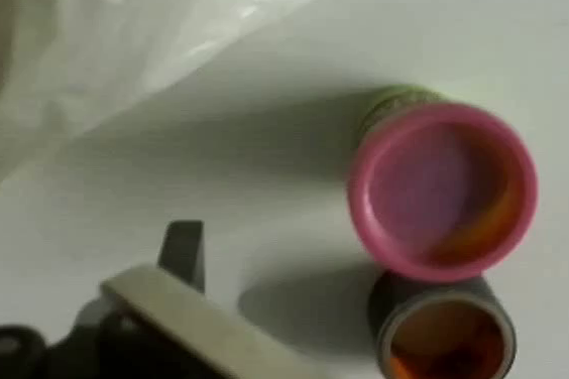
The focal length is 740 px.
Prompt: If one sentence says the pink-lidded container located at <443, 186> is not left of centre and another says the pink-lidded container located at <443, 186> is not right of centre, which sentence is correct, the first or the second?
[A] the first [B] the second
Response: A

Prompt: Sweeping sideways from the photo's centre, which direction gets you to the pink-lidded container located at <443, 186> before you hit the edge, right or left?
[A] right [B] left
Response: A

